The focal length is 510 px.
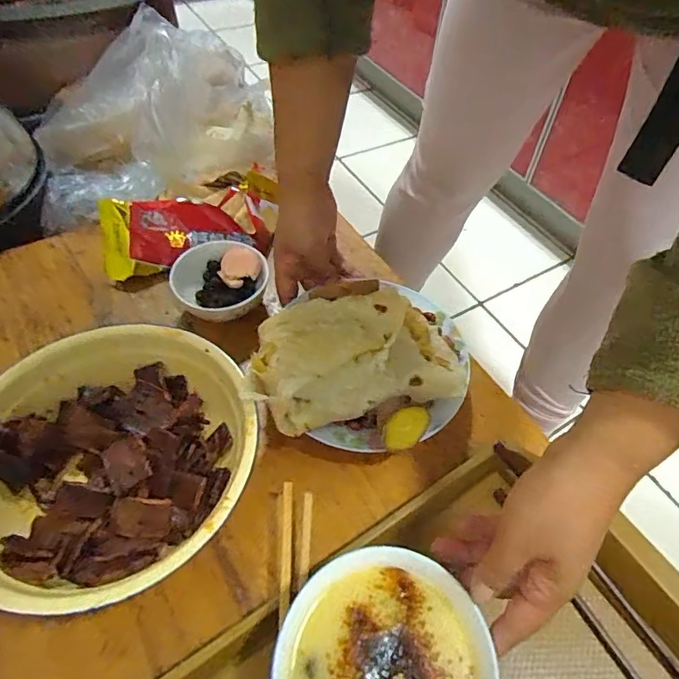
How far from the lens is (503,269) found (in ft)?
4.088

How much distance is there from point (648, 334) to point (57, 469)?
1.516 feet

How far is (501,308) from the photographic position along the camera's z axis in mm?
1287

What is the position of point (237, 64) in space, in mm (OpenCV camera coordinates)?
(-166, -453, 811)

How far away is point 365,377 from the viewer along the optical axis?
0.426m

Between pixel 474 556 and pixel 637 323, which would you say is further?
pixel 474 556

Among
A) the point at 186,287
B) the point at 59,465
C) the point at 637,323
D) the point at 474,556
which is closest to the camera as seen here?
the point at 637,323

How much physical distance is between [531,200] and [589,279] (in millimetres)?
705

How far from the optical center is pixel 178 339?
49.7cm

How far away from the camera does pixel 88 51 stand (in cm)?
84.1

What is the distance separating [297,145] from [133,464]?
12.23 inches

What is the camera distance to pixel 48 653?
37.9 cm

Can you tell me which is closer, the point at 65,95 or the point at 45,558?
the point at 45,558

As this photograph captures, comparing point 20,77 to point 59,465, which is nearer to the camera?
point 59,465

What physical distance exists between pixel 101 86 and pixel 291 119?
1.462 ft

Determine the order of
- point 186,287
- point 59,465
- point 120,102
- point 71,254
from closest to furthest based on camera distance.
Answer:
point 59,465
point 186,287
point 71,254
point 120,102

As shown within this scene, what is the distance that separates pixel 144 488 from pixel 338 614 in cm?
17.1

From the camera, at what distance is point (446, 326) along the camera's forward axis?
518 mm

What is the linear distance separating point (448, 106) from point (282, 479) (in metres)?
0.474

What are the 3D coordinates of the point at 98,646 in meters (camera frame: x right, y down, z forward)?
(-0.166, 0.212, 0.382)

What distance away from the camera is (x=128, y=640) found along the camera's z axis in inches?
15.06

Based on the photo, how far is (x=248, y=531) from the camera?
42.7cm

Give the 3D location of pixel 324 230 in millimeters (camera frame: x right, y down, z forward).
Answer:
(-14, -112, 509)
